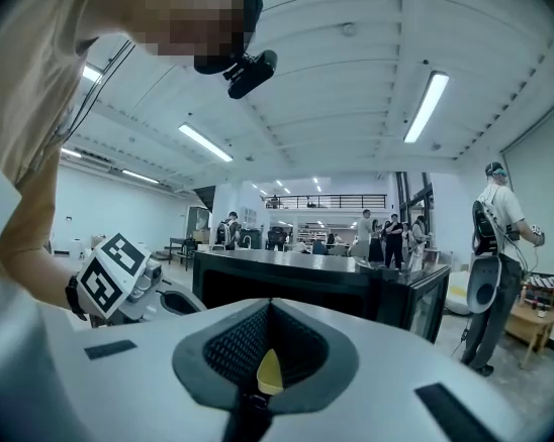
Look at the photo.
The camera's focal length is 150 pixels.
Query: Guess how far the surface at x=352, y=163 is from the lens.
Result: 3159 mm
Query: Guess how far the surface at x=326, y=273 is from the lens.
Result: 250 mm
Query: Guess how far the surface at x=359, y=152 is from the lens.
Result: 2886 mm
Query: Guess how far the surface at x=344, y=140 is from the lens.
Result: 2578 mm
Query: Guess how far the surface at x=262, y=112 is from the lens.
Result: 2047 mm
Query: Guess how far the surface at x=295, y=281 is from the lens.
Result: 266 mm
